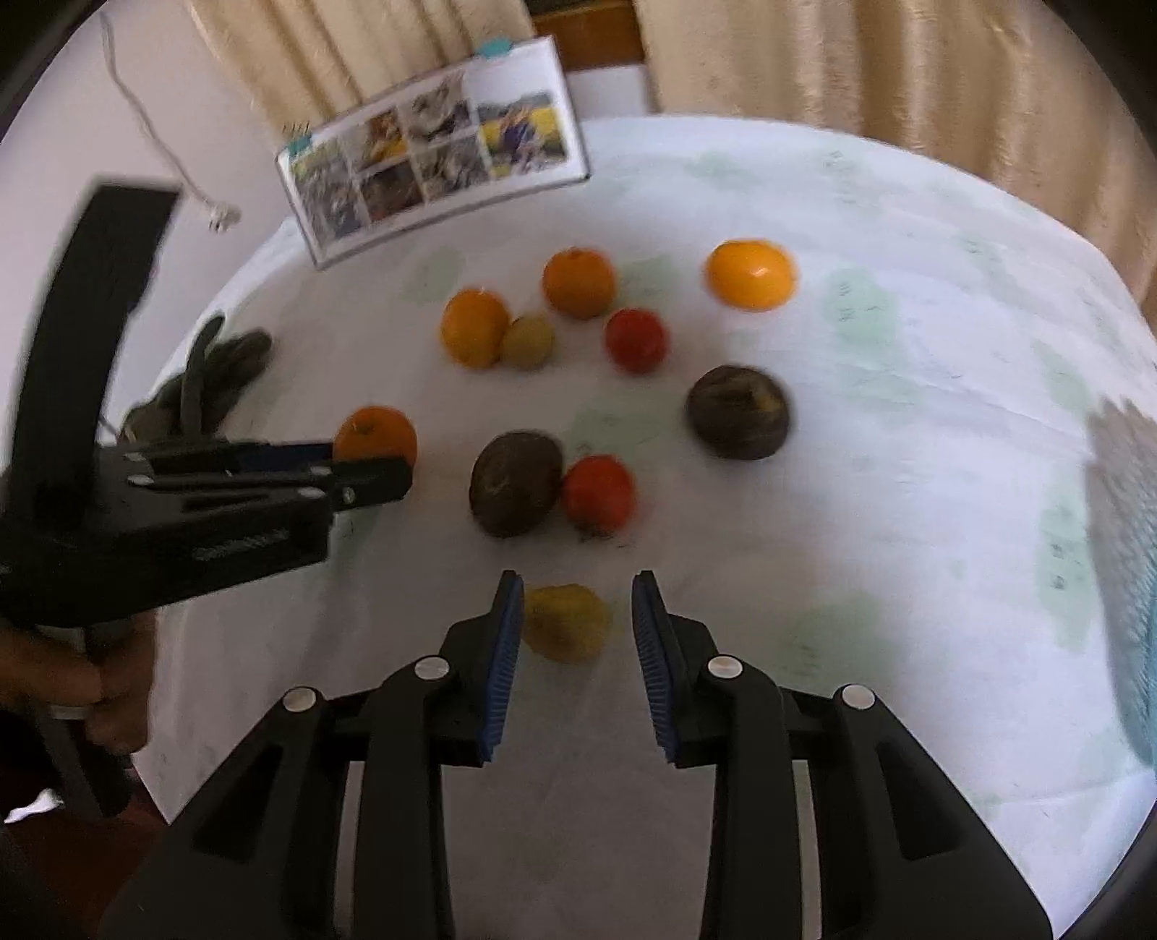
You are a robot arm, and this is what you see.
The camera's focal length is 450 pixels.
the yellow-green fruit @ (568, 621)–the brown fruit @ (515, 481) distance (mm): 52
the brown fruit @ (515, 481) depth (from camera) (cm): 15.4
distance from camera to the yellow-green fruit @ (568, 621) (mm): 130
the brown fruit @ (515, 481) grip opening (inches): 1.3
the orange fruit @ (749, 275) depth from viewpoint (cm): 17.9
